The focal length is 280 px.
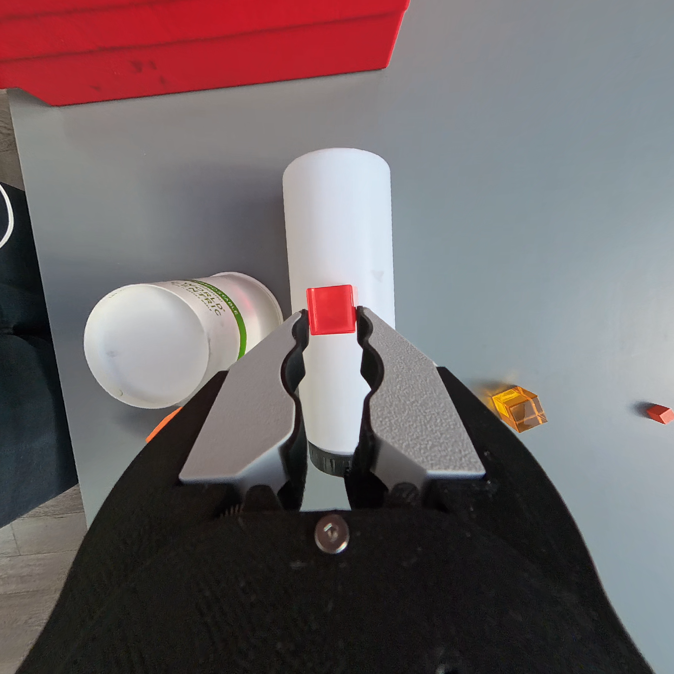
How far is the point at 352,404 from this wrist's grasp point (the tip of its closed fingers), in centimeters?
6.3

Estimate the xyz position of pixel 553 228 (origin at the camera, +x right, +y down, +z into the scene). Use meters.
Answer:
(0.175, -0.087, 0.228)

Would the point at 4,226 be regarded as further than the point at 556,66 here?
Yes

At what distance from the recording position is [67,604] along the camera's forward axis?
0.149 feet

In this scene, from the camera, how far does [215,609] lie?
0.042 metres

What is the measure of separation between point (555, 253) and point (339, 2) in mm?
225

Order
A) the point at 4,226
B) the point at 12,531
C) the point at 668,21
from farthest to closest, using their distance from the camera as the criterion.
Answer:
the point at 12,531, the point at 4,226, the point at 668,21

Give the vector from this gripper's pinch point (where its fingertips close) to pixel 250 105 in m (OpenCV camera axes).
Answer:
(-0.067, -0.168, 0.069)

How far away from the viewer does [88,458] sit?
0.867 feet

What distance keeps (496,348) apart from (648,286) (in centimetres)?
12.9

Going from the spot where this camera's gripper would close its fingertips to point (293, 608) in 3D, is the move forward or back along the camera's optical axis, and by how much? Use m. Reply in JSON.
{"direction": "back", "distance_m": 0.111}

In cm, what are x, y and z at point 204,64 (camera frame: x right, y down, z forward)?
(-9.0, -18.6, 19.3)

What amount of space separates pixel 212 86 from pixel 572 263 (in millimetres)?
317

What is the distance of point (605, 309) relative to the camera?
235mm

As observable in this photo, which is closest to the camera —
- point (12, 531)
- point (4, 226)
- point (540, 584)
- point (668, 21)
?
point (540, 584)

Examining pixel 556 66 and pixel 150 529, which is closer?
pixel 150 529

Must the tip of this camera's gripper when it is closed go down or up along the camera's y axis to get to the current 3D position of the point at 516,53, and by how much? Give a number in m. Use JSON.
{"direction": "up", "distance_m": 0.199}

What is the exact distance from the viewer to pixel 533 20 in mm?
209

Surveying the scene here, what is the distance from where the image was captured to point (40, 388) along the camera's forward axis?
0.257 meters

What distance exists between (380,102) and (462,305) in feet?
0.565

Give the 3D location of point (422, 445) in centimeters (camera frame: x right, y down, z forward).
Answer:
(2.1, 2.7, 7.0)

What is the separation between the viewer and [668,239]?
22.6 centimetres

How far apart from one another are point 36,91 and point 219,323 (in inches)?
9.31

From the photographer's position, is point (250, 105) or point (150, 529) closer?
point (150, 529)

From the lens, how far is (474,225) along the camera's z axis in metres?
0.230

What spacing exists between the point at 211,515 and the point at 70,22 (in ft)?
0.843

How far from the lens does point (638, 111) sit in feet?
0.705
